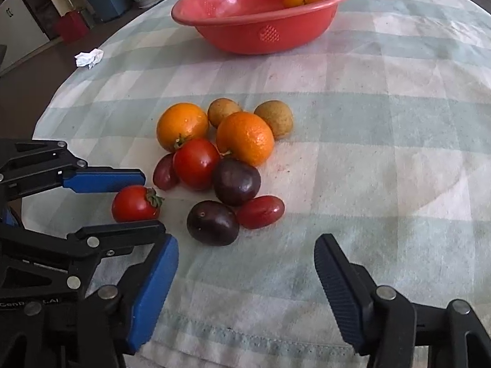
Can you estimate how far the red tomato at column 197, row 159 is from the red colander bowl at column 226, row 24? Tell me briefly.
Best guess: 11.6 cm.
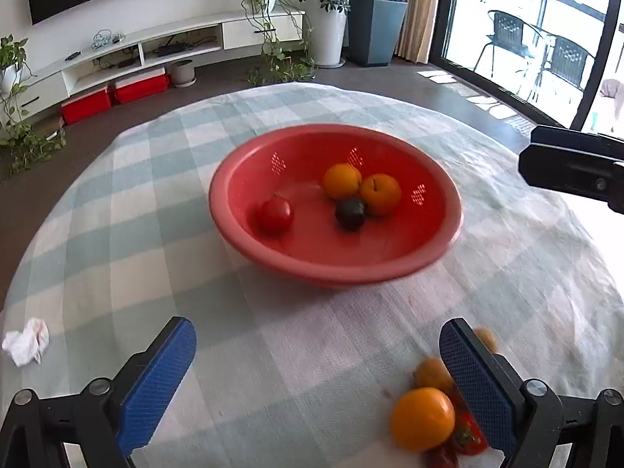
Can you estimate how far the tomato at column 277, row 214 is from the red plastic bowl at column 288, row 161? Tell me briefly.
Best guess: 7.0 cm.
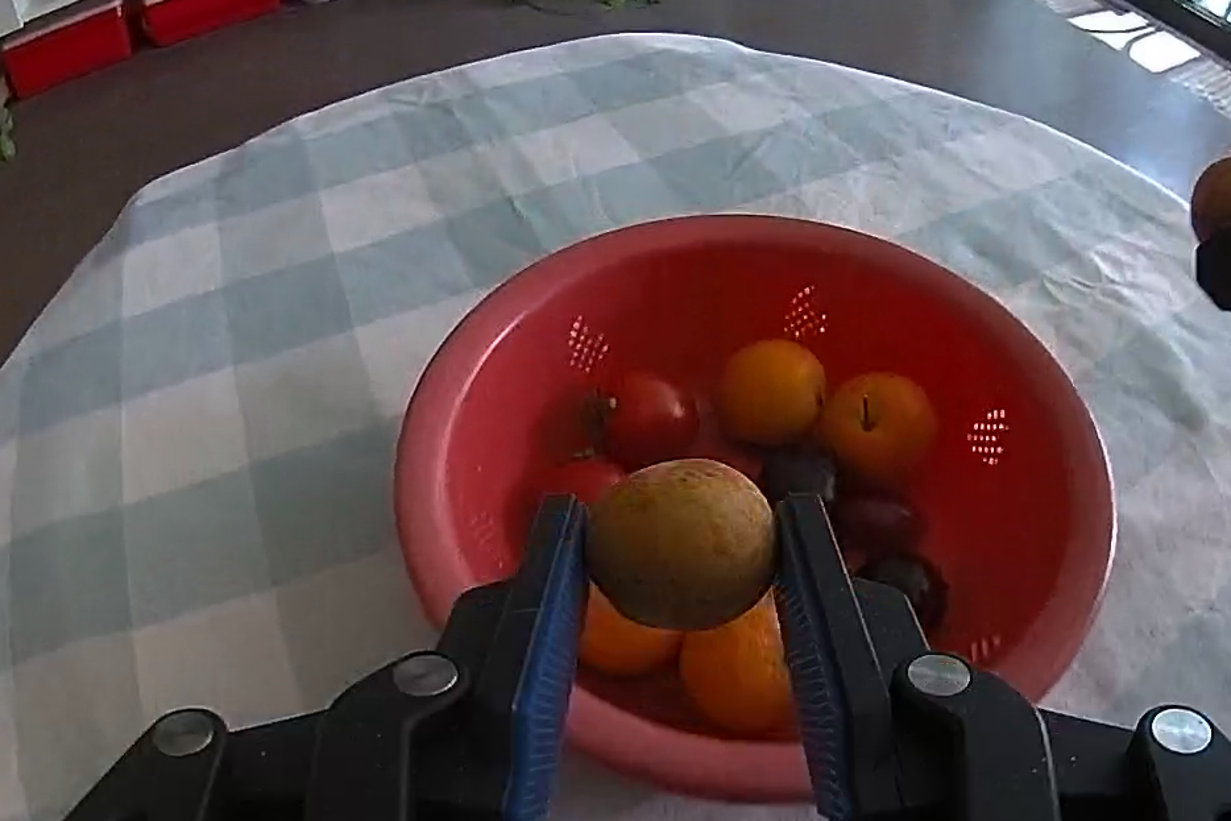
Can you estimate how far the red plastic bowl at column 1015, row 489 is from the large orange at column 772, row 388? Tell me briefly.
Best guess: 8.7 cm.
